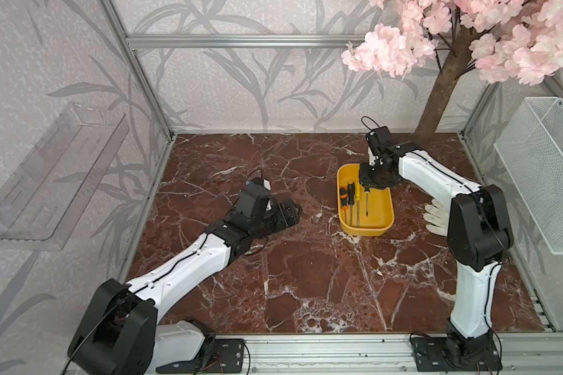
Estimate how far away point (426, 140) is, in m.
1.035
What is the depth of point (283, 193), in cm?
105.5
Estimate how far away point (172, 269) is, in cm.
49.3
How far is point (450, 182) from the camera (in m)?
0.589
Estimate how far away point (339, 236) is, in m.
0.954
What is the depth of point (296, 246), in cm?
93.3
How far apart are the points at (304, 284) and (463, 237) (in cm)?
47.5
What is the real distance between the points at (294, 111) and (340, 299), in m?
0.678
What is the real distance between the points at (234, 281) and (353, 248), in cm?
35.1
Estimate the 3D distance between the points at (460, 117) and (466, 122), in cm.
3.3
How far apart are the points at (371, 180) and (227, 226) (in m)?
0.426
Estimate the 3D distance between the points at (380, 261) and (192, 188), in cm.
65.2
